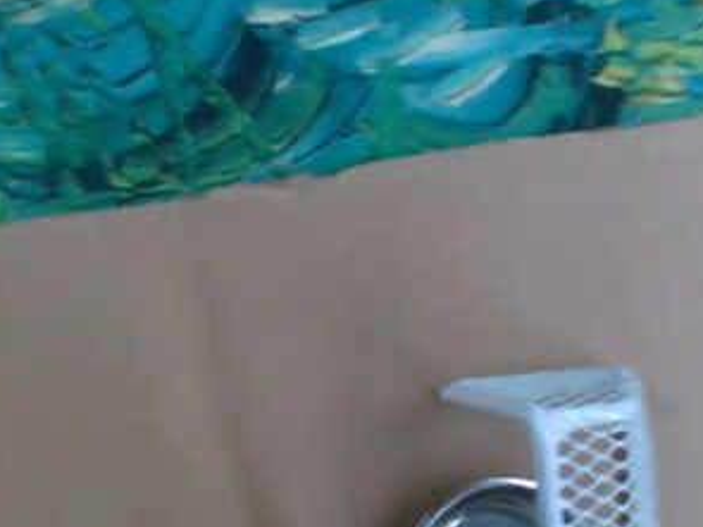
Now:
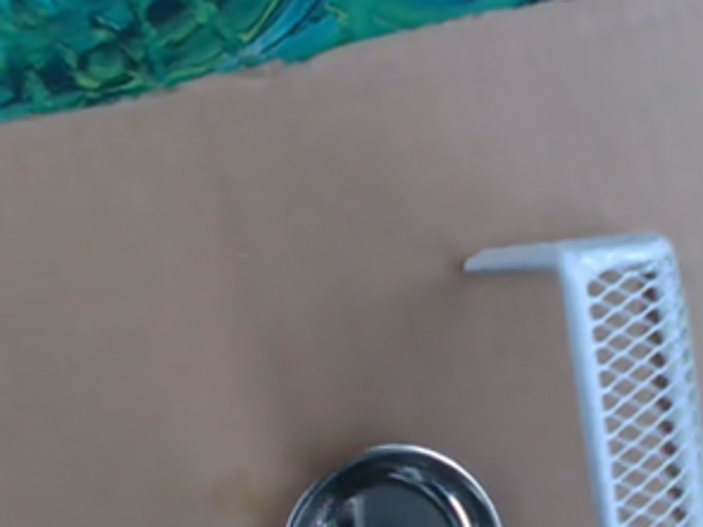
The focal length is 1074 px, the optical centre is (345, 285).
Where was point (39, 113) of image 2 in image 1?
[71, 210]
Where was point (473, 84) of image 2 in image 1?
[490, 209]
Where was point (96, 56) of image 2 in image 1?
[131, 158]
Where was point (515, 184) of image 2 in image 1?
[523, 309]
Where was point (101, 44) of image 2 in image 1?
[138, 146]
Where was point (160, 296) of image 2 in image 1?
[172, 395]
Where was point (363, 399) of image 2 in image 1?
[357, 507]
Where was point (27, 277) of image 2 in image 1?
[46, 369]
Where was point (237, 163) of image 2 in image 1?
[257, 271]
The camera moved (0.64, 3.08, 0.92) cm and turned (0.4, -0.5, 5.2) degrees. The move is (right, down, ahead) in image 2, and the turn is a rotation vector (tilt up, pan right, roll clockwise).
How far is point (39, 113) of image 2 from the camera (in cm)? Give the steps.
Match in image 1: (71, 210)
Lens distortion: small
Without the rotation = (71, 210) rotated by (-0.4, 0.5, -5.2) degrees = (76, 242)
Shift in y = 242 - 113 = 129 px
Pixels from centre = 242 - 285 = -43 px
Depth = (focal length × move down - pixels from centre × move ahead) / shift = (1074 × 3.08 - (-43) × 0.92) / 129 = (3307.92 - (-39.56)) / 129 = 3347.48 / 129 = 25.9 cm
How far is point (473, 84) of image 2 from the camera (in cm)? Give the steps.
Match in image 1: (490, 209)
Lens distortion: small
Without the rotation = (490, 209) rotated by (-0.4, 0.5, -5.2) degrees = (492, 203)
Shift in y = 203 - 84 = 119 px
Pixels from centre = 203 - 285 = -82 px
Depth = (focal length × move down - pixels from centre × move ahead) / shift = (1074 × 3.08 - (-82) × 0.92) / 119 = (3307.92 - (-75.44)) / 119 = 3383.36 / 119 = 28.4 cm
